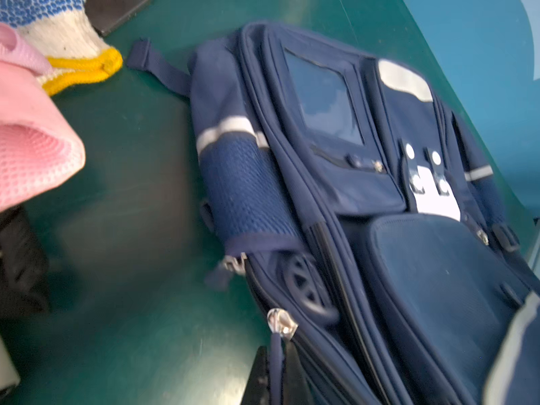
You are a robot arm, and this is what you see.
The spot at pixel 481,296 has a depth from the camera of 16 cm.
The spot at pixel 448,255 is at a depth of 16 cm.
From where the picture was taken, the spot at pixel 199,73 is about 16 cm away.
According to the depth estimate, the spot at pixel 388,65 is 25 cm from the camera.
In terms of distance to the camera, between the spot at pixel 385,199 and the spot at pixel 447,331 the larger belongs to the spot at pixel 385,199.
